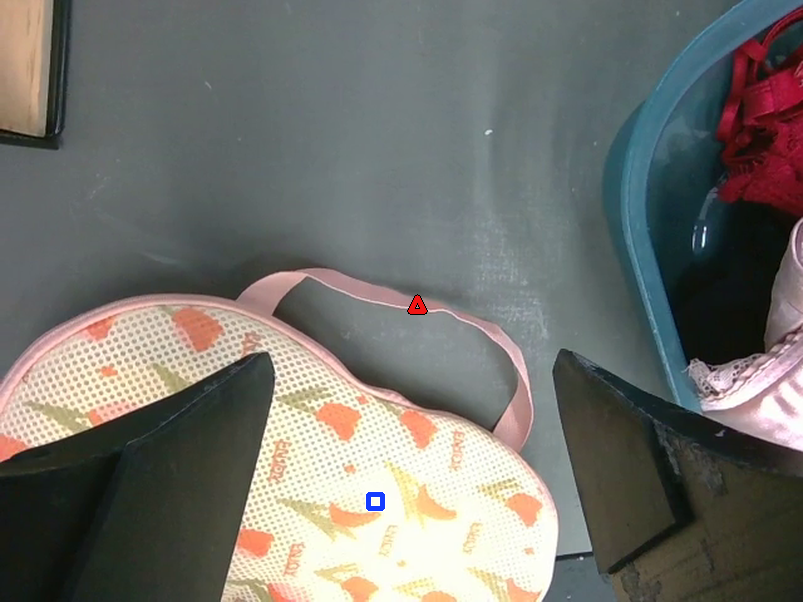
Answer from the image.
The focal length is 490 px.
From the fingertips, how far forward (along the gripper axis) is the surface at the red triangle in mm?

99

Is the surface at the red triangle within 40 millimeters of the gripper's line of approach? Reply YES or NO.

NO

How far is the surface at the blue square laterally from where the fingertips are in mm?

18 to the left

